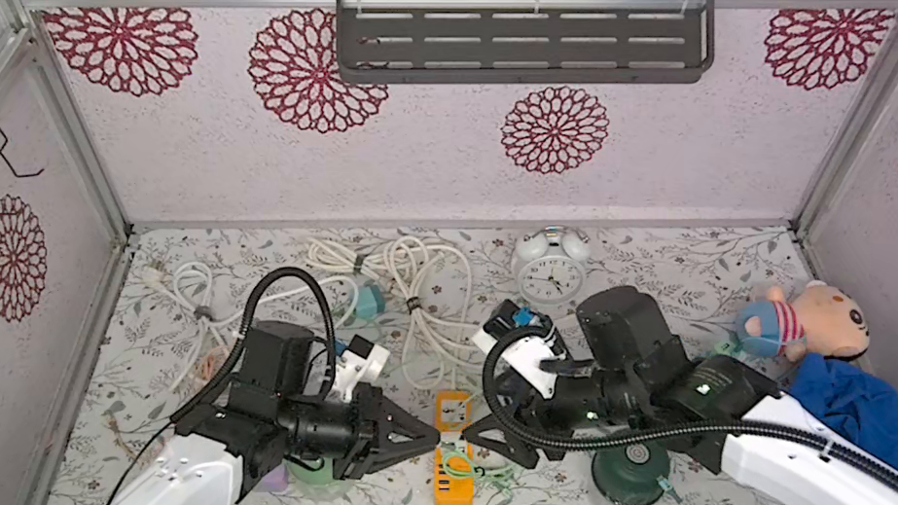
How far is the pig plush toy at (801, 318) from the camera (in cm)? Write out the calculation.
Real span ≈ 17.4 cm
Edge pixels: (736, 318), (866, 318)
Span in the image = 866 - 736 = 130 px
Focal length ≈ 720 px
Depth = focal length × real span / span in the image = 720 × 17.4 / 130 = 96.4 cm
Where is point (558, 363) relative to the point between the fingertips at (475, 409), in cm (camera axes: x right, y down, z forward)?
7.1, -5.6, -9.4
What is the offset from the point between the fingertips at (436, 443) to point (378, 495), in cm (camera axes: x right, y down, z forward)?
-7.3, 10.1, 16.2
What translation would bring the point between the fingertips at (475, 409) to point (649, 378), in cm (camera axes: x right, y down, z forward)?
13.3, -5.1, -16.1
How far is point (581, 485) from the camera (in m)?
0.942
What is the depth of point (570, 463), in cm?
95.8
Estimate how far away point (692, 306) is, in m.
1.133
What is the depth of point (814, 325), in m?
1.014
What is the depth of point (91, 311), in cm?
119.3
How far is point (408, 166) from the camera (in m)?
1.198
